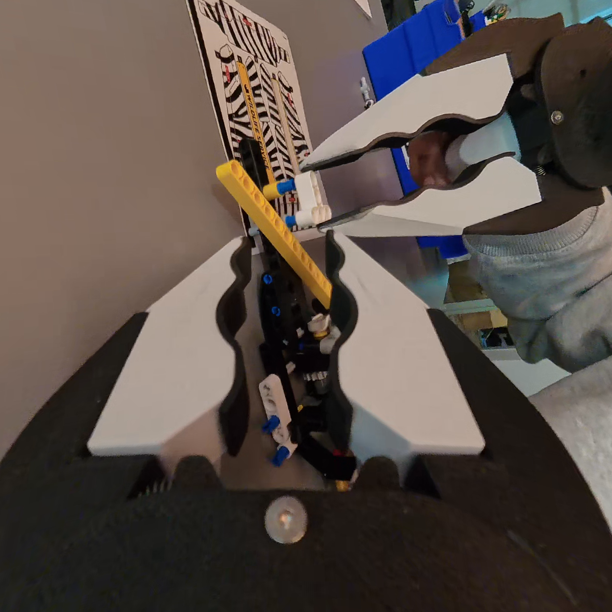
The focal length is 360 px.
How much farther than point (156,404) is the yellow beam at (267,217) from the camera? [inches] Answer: 3.2
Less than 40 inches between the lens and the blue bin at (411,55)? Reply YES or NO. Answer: YES
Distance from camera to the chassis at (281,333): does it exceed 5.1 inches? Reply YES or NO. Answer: YES
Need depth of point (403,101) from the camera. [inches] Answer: 5.8
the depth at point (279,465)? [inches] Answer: 6.8
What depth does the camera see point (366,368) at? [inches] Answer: 3.2
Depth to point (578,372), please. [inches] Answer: 11.9
